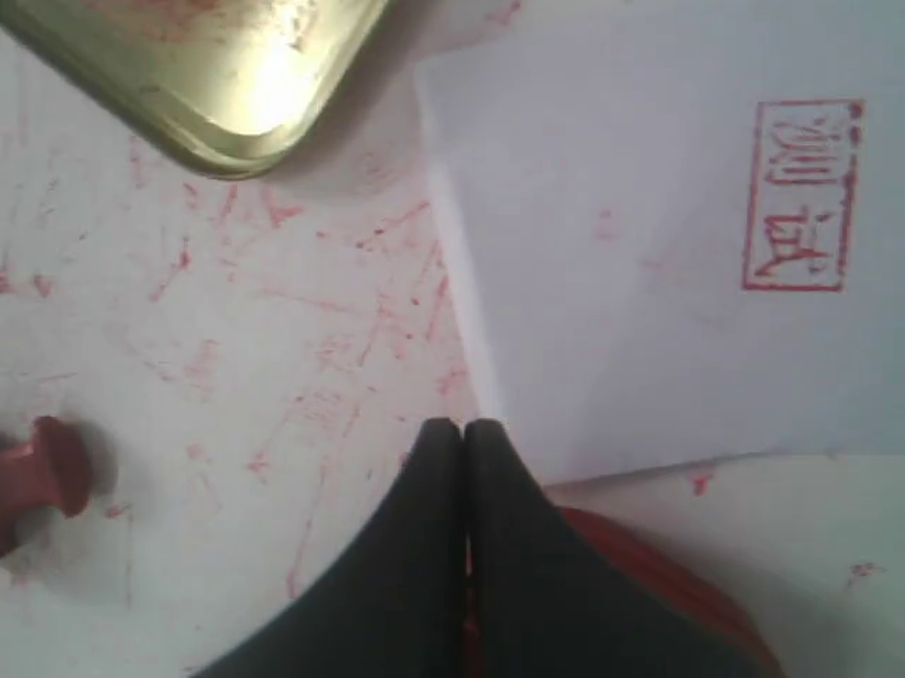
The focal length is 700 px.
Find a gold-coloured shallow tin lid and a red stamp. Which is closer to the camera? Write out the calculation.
Gold-coloured shallow tin lid: at (224, 81), depth ≈ 17.4 cm
Red stamp: at (806, 140), depth ≈ 15.2 cm
Comparison: 15.2 < 17.4
Closer to the camera: red stamp
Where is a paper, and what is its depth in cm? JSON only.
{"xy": [668, 189], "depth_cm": 15.9}
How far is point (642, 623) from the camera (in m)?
0.064
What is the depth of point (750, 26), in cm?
15.1
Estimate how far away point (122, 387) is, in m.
0.195
